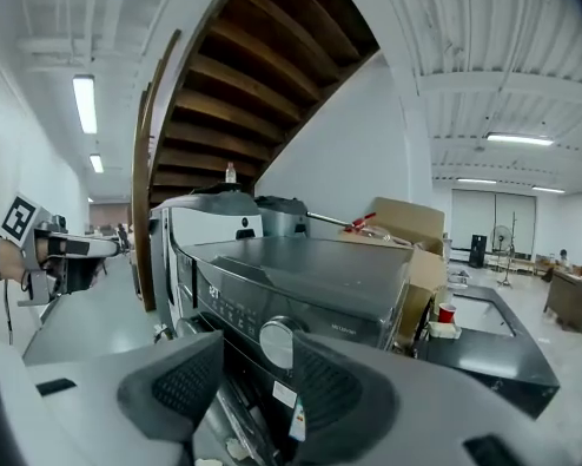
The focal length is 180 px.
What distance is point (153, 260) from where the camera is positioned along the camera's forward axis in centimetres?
90.6

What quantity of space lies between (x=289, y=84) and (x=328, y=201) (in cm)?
105.0

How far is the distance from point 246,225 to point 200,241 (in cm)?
25.4

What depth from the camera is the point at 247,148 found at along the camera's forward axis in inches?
64.61

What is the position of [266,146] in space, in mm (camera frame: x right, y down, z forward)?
(-240, -935, 1826)

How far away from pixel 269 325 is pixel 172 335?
3.711 ft

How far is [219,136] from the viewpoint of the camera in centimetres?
139.3

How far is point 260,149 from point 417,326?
1.935m

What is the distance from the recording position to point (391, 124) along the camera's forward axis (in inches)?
50.71

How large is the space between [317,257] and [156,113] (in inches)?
84.78

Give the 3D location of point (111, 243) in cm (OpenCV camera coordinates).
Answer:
(-27.0, 1.2, 18.9)

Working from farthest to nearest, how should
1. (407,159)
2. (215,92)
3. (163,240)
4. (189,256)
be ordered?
(407,159) → (215,92) → (163,240) → (189,256)

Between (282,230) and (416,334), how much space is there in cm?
108.1

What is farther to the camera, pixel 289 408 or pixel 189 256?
pixel 189 256

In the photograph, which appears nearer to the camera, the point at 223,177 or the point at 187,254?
the point at 187,254

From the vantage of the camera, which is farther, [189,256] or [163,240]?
[163,240]

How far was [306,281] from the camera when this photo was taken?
0.830ft

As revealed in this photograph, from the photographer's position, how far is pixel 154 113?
1.337 m

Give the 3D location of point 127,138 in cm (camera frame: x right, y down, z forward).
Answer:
(-259.7, -164.0, 201.9)

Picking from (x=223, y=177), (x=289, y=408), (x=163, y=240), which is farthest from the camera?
(x=223, y=177)

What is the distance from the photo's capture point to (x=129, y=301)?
4.907ft

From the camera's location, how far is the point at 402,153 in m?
1.284

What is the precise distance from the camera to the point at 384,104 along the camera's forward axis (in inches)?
50.49
